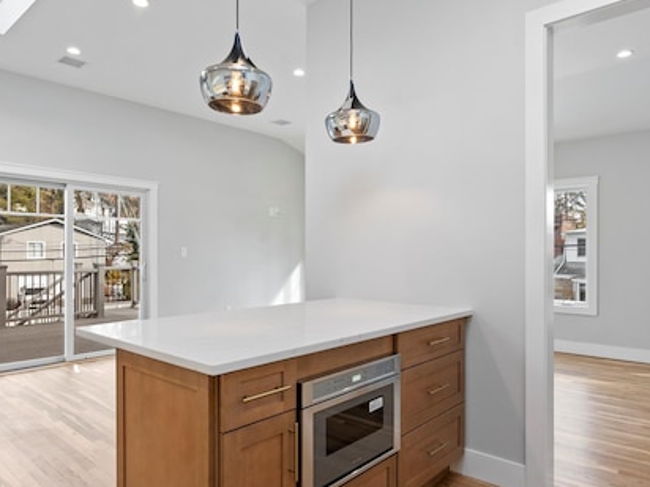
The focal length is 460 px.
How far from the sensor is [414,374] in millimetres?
2093

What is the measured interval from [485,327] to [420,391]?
564mm

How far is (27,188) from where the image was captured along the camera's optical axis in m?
4.78

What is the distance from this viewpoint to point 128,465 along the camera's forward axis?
5.26 ft

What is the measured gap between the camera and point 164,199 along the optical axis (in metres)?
5.76

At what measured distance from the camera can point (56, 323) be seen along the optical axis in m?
5.00

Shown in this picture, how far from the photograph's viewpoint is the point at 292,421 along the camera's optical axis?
4.94 feet

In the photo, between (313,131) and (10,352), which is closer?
(313,131)

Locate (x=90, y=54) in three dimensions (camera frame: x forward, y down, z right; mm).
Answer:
(4245, -1724, -2143)

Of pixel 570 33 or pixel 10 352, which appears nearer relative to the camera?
pixel 570 33

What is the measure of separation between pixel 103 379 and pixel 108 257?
1.59 metres

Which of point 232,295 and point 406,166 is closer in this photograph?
point 406,166

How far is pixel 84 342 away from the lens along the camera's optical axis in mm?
5193

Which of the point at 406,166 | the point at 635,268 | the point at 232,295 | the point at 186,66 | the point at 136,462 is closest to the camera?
the point at 136,462

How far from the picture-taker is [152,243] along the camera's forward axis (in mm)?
5614

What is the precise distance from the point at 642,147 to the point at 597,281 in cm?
163

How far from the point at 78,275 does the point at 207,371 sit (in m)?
4.58

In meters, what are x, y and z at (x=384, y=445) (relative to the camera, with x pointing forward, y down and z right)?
(1.89, 0.84, 0.24)

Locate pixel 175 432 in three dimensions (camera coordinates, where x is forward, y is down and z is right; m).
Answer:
(1.40, 0.59, -0.46)

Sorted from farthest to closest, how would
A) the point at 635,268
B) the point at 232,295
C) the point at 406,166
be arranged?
1. the point at 232,295
2. the point at 635,268
3. the point at 406,166

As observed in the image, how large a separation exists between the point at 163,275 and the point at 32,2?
3.15 meters

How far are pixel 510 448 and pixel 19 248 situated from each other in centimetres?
486

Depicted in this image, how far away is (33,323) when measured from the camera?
488 centimetres
